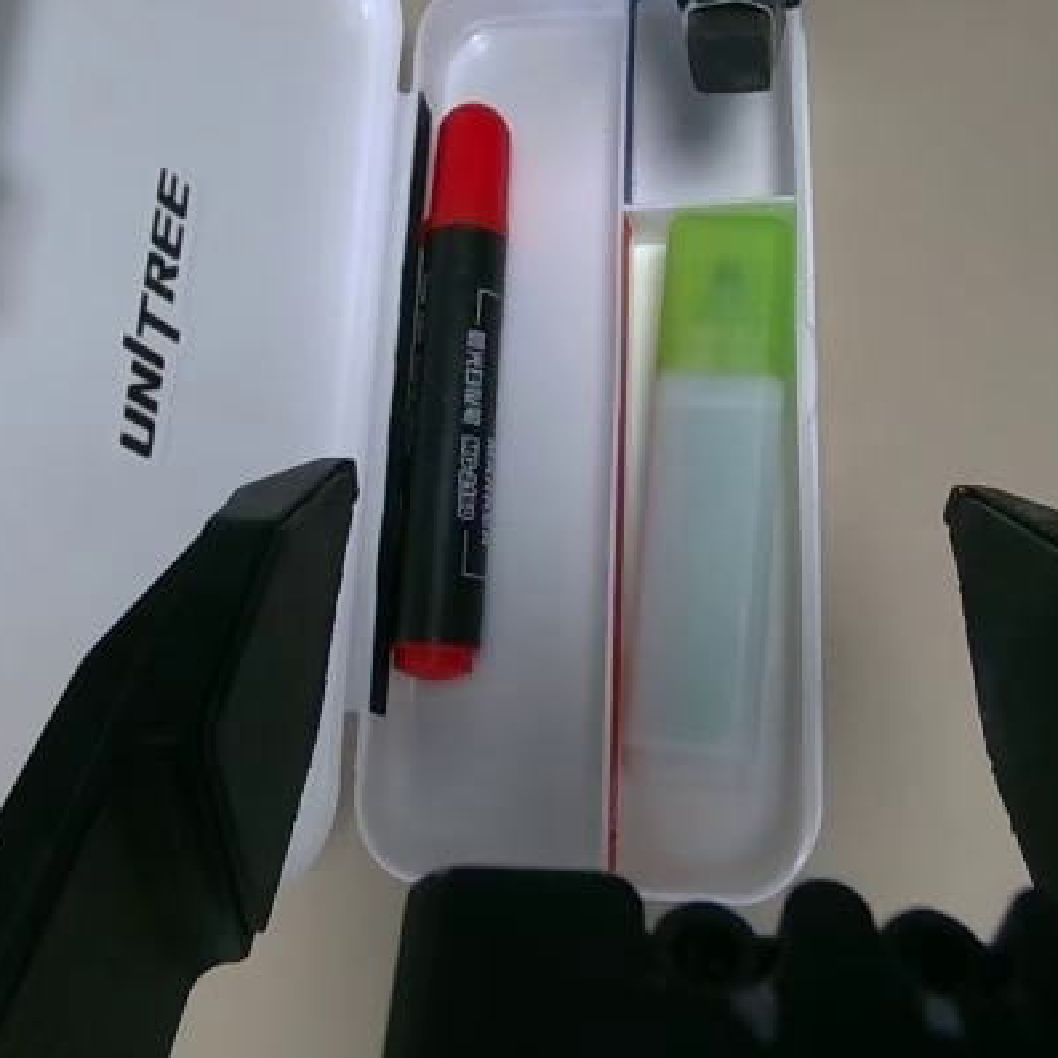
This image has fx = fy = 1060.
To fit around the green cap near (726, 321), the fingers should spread 26 millimetres.
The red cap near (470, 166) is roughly 16 millimetres across.
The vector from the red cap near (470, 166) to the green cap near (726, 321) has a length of 67 millimetres.
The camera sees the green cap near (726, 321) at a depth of 209 millimetres.
